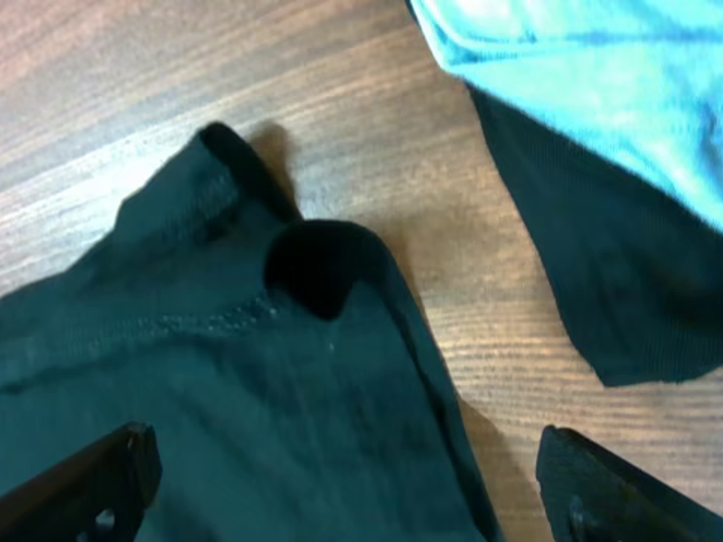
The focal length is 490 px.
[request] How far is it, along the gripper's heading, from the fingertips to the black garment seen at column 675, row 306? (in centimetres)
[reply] 4.6 centimetres
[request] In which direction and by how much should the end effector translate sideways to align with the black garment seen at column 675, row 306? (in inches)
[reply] 3.6 inches right
